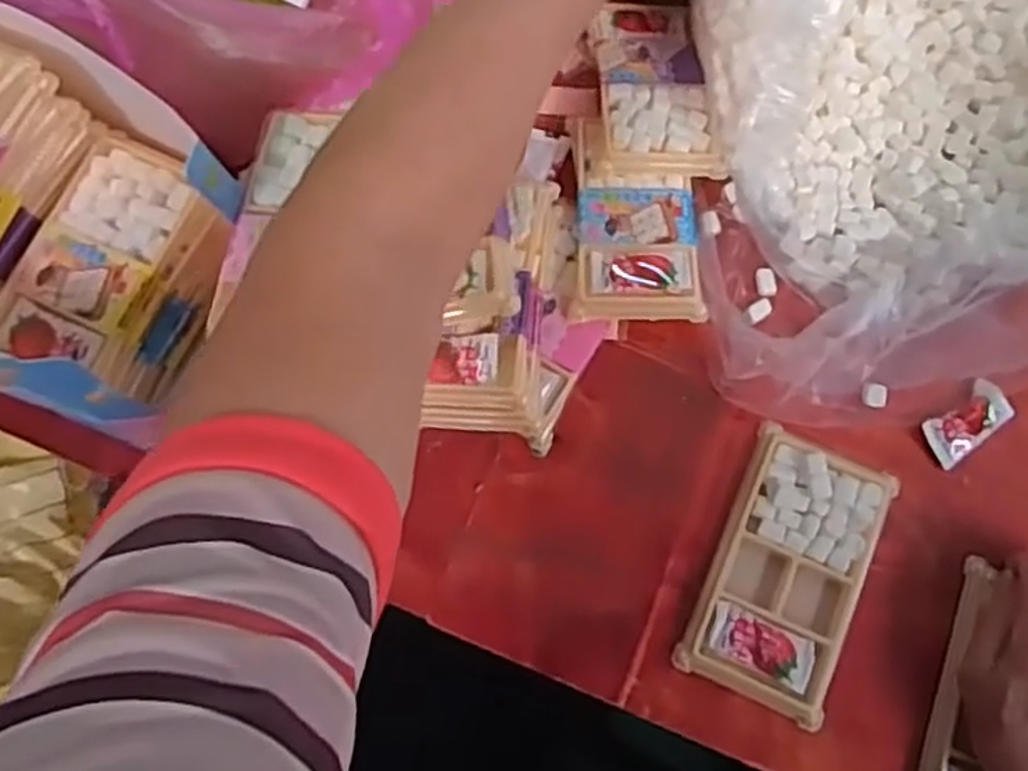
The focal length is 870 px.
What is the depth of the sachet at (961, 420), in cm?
50.1
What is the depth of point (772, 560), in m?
0.46
